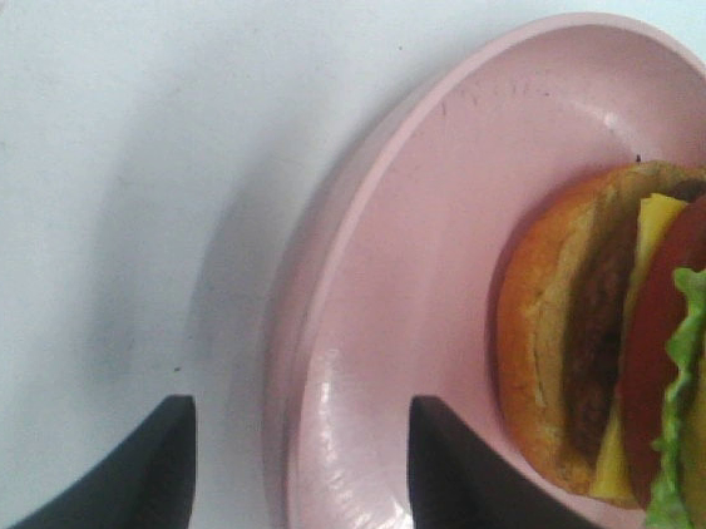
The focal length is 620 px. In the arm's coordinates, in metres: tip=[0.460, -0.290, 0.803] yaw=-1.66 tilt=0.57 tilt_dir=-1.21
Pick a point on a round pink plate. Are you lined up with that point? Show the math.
Round pink plate: pixel (406, 312)
Going straight down, the gripper lands at: (212, 379)
Error right in the picture: about 0.057 m
Error up in the picture: about 0.013 m
Picture right, in the arm's axes = (cos(yaw), sin(yaw)) = (cos(-1.66), sin(-1.66)) = (-0.089, -0.996)
Picture up, in the arm's axes = (-sin(yaw), cos(yaw)) = (0.996, -0.089)
Move = error right * picture right + error up * picture up = 0.057 * (-0.089, -0.996) + 0.013 * (0.996, -0.089) = (0.008, -0.058) m
New position = tip + move = (0.460, -0.290) + (0.008, -0.058) = (0.468, -0.348) m
Distance to move = sqrt(0.008^2 + (-0.058)^2) = 0.059 m
Lined up (within 0.02 m)? 0.059 >= 0.02, so no
